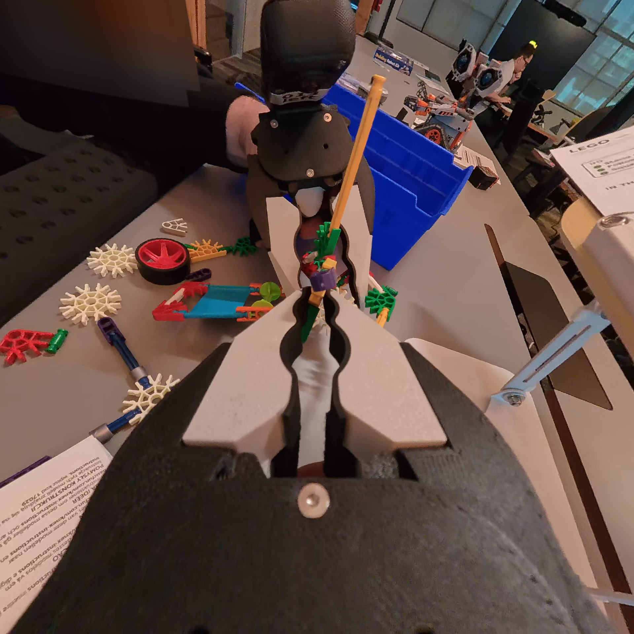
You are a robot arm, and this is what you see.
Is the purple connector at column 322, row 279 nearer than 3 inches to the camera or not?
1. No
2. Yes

1

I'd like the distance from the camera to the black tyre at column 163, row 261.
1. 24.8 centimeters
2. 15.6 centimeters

1

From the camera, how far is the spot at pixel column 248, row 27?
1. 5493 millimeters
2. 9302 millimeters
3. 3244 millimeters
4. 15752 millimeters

3

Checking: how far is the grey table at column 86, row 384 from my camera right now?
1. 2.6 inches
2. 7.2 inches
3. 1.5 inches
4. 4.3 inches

2

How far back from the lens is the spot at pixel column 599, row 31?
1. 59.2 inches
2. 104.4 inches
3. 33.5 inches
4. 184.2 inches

4

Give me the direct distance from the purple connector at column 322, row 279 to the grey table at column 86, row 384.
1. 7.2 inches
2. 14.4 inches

1

